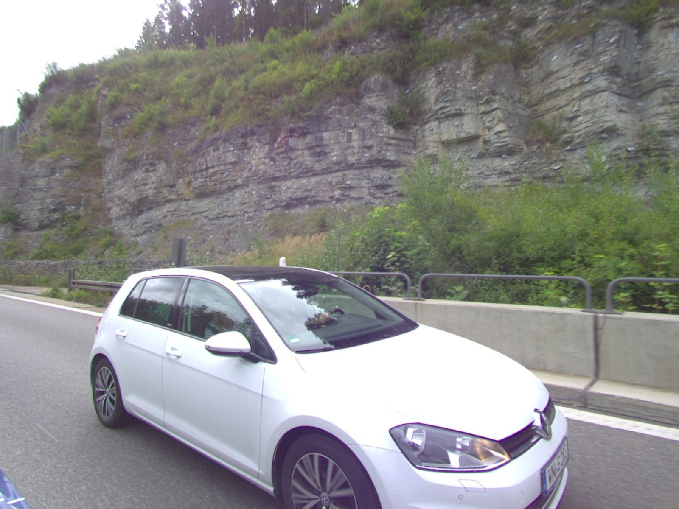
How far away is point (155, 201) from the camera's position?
33.6 metres

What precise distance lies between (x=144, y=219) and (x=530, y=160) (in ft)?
94.3

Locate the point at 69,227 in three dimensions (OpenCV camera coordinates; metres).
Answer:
(-23.93, -2.31, 36.31)

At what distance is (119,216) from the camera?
1463 inches

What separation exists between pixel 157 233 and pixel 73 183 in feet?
44.9

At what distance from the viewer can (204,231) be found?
30.3 m

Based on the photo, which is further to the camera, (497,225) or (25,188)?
(25,188)

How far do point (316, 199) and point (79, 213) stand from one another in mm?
23650

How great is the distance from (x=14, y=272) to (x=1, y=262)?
8.97ft

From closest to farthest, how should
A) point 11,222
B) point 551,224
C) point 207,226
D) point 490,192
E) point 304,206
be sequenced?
1. point 551,224
2. point 490,192
3. point 304,206
4. point 207,226
5. point 11,222

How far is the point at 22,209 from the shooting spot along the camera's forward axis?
38.2 metres

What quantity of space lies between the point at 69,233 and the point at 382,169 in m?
28.4

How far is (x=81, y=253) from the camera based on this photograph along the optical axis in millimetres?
35085

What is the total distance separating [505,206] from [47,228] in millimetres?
41378

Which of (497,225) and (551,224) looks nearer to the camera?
(551,224)

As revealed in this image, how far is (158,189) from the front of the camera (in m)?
33.5

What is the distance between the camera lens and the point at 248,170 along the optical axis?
30.8m

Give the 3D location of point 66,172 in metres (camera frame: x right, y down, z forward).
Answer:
(-26.02, -7.59, 39.06)

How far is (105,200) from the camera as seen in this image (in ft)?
128

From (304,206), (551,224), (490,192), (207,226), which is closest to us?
(551,224)

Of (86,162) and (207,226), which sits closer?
(207,226)

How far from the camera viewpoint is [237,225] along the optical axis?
97.0ft

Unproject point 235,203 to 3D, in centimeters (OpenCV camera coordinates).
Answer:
(-757, -360, 3042)
